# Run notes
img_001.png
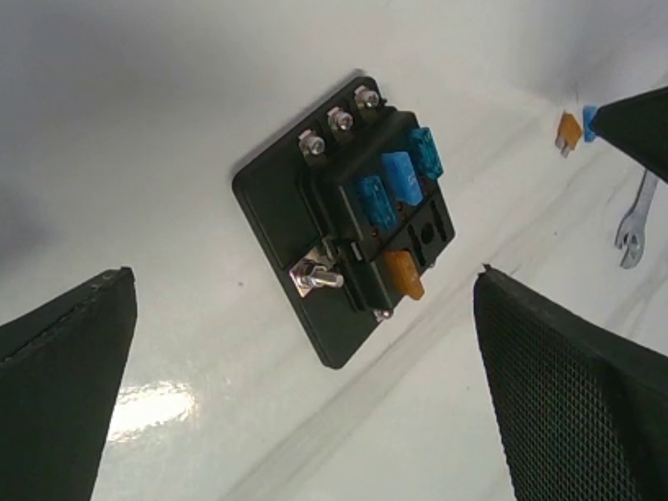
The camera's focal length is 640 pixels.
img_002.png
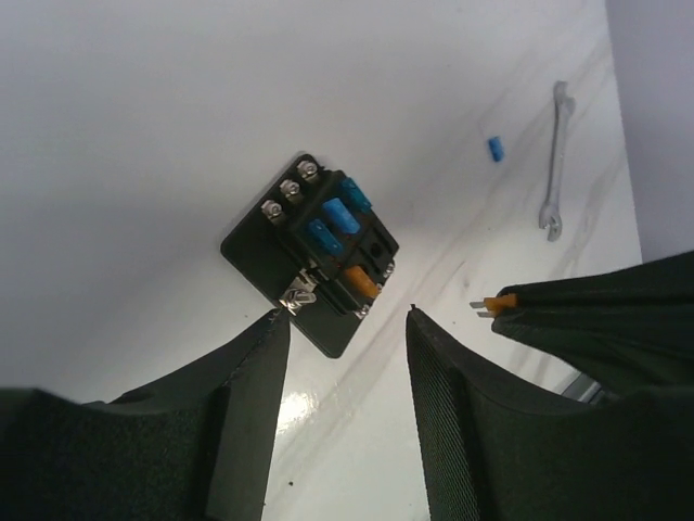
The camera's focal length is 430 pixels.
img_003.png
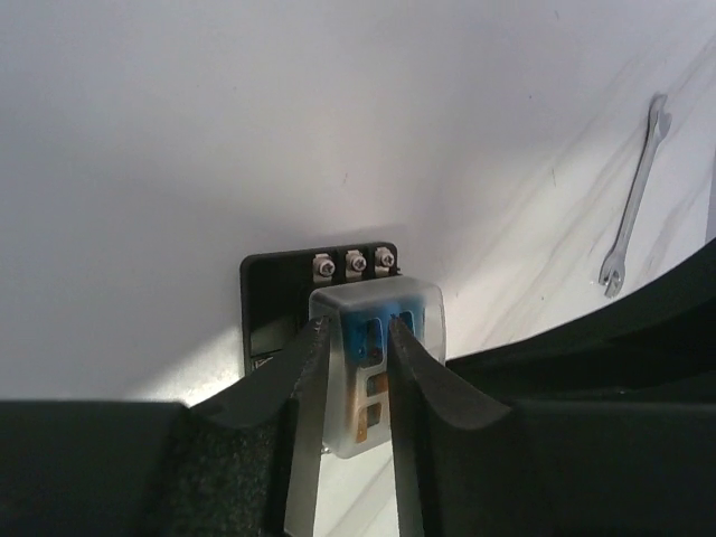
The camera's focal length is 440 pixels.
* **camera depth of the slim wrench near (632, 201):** 347mm
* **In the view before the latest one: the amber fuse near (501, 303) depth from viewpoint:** 168mm
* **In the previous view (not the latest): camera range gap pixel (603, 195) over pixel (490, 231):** 155mm
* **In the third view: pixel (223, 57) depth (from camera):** 133mm
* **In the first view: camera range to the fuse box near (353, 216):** 204mm
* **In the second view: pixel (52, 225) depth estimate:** 141mm
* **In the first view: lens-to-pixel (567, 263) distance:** 368mm
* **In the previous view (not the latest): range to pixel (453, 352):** 102mm
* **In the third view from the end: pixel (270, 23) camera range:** 194mm
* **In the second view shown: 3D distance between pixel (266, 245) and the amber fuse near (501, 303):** 102mm
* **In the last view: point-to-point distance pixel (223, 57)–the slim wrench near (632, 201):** 338mm
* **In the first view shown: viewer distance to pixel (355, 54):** 223mm
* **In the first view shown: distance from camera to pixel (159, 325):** 181mm
